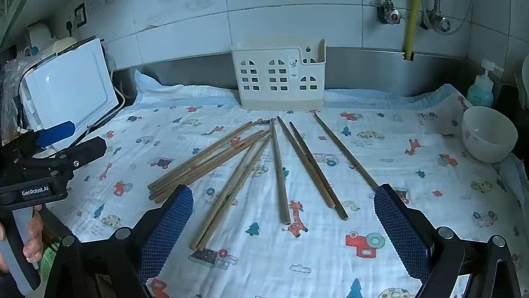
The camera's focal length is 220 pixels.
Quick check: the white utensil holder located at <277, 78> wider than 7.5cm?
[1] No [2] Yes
[2] Yes
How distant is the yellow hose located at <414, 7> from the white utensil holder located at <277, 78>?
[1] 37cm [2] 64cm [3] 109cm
[1] 37cm
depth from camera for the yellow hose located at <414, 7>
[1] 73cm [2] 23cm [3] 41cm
[3] 41cm
